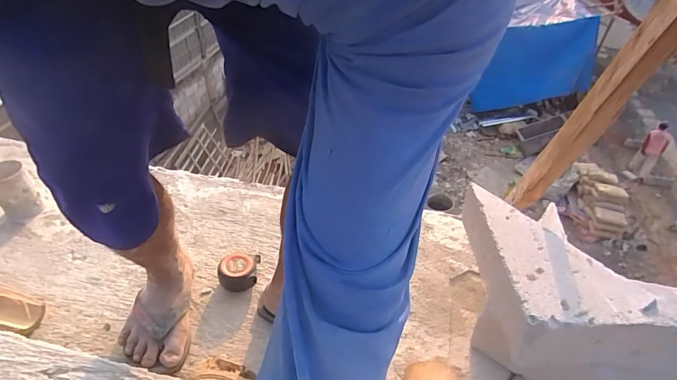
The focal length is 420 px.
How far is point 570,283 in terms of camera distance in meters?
0.552

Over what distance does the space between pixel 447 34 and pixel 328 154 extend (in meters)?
0.088

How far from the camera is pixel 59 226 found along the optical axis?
34.41 inches

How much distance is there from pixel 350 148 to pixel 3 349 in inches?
26.35

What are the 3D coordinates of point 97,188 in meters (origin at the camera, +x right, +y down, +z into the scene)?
(-0.232, -0.002, 0.404)

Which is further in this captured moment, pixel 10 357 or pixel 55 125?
pixel 10 357

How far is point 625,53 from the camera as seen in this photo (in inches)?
17.88

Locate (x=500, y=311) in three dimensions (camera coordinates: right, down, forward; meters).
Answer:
(0.226, 0.170, 0.584)

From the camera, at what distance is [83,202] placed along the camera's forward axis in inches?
15.68

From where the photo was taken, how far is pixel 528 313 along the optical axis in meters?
0.524

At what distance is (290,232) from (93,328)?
611 mm

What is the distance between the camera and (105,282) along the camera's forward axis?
0.772 m

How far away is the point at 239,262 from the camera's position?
0.765 meters

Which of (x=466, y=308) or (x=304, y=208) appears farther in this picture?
(x=466, y=308)

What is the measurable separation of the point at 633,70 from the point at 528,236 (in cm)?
26.9

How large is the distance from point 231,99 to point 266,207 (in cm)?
43.7

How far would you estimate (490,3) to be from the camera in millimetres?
205

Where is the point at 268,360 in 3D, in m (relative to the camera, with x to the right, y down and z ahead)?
(-0.050, 0.122, 0.300)

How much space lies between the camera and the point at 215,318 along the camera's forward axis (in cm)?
72.0

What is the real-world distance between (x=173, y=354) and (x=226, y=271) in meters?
0.163

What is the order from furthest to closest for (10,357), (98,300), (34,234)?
(34,234) → (98,300) → (10,357)

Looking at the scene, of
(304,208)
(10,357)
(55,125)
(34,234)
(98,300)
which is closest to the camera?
(304,208)

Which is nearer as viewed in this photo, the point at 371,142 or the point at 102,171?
the point at 371,142
